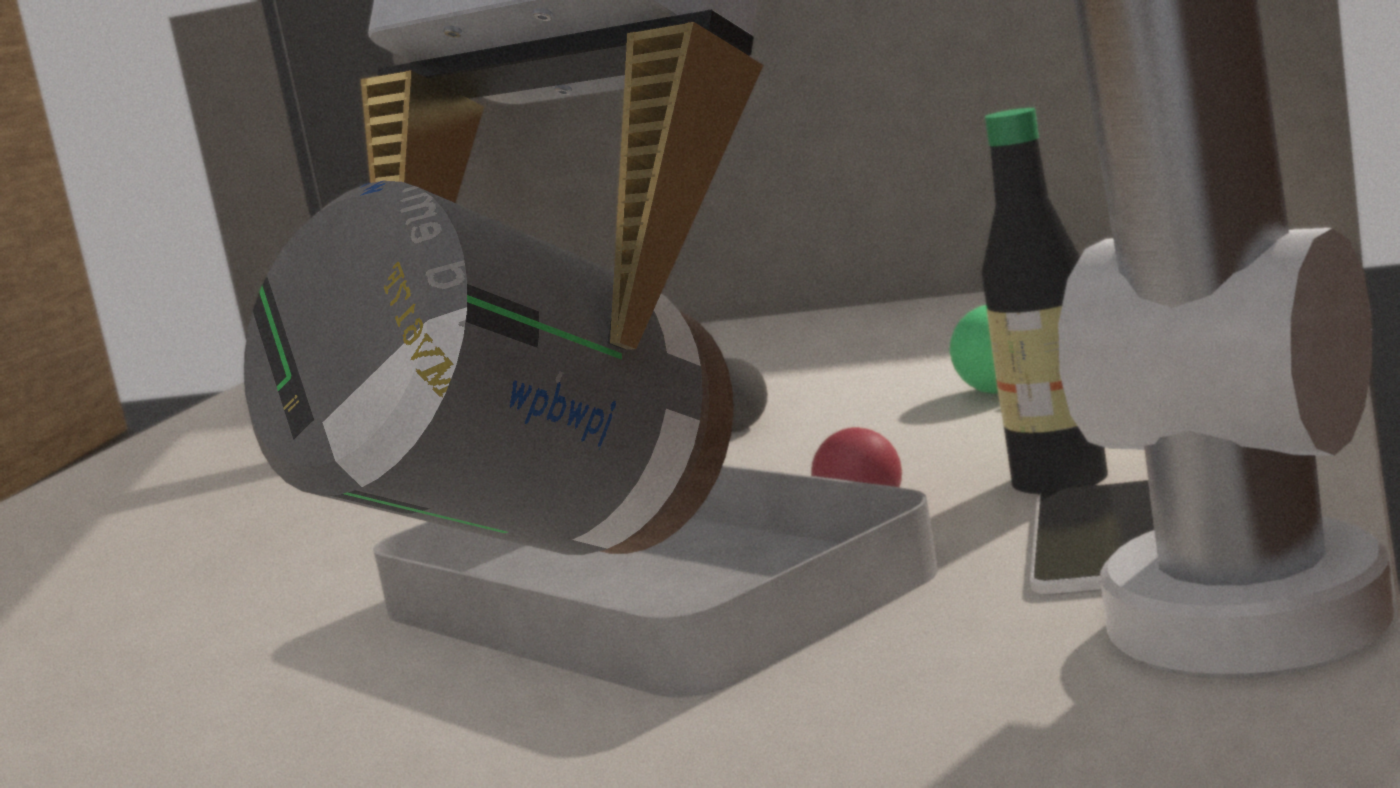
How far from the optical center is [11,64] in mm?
5905

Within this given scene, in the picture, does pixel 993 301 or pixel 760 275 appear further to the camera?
pixel 760 275

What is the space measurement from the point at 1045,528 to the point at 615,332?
61.9cm

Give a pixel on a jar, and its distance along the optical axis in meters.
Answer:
(478, 380), 0.422 meters

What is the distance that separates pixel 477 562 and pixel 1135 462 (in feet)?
1.387

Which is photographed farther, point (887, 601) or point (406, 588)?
point (406, 588)

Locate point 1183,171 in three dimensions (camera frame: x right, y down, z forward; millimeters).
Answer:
(207, -95, 775)

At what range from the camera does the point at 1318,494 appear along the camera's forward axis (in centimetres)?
83.3

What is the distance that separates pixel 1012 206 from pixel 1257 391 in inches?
13.01

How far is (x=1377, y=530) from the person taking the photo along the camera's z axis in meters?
0.956

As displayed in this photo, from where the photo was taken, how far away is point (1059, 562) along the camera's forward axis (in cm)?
96.9

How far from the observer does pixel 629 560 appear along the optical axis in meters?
1.120

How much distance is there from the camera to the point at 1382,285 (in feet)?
16.797

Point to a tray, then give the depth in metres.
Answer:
[674,580], 1.068 metres

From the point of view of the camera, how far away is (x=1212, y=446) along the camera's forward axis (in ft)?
2.659

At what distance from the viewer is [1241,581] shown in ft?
2.698

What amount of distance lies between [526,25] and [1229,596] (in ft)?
1.561

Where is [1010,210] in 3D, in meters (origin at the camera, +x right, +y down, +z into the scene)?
(0.186, -0.110, 1.084)

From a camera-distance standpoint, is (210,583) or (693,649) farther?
(210,583)
